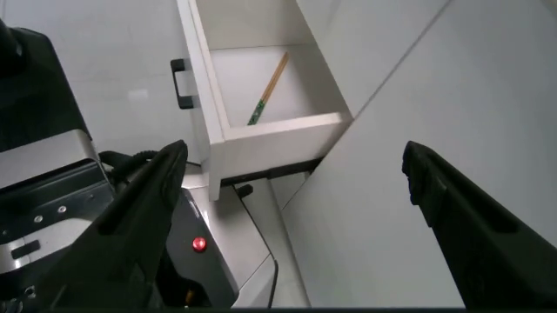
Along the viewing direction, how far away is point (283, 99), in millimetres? 609 mm or so.
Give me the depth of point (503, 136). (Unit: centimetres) Point (503, 136) sits about 20.9 cm away.
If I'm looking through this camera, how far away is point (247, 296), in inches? Approximately 21.7 in.
